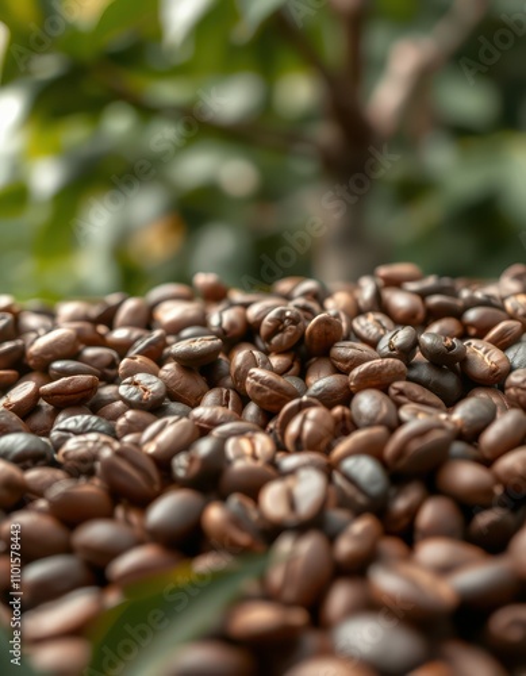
Question: Is the roasted coffee bean near (411, 590) at less than 0.28 m from the camera?
Answer: Yes

Question: I'm trying to figure out if pixel (265, 344) or the brown coffee bean near (265, 622) is closer to the camera. Which? Tell me briefly.
Answer: Should be the brown coffee bean near (265, 622).

Question: How much is the distance from the roasted coffee bean near (411, 590) to the brown coffee bean near (265, 622)? (Unit: meters) Tell me briefly.
Answer: Roughly 0.019 m.

Question: Tell me the distance between the camera and pixel (345, 521). (Unit: meters) Answer in a sentence.
Answer: It's 0.163 m away.

Question: Pixel (11, 481) — depth? (Unit: meters) Tell me briefly.
Answer: Looks like 0.171 m.

Question: Tell me if pixel (517, 331) is beyond 0.3 m from the camera.
Answer: No

Question: distance from pixel (517, 331) to pixel (11, 481)? (Unit: meters) Tell me briefly.
Answer: Around 0.084 m, point to point.

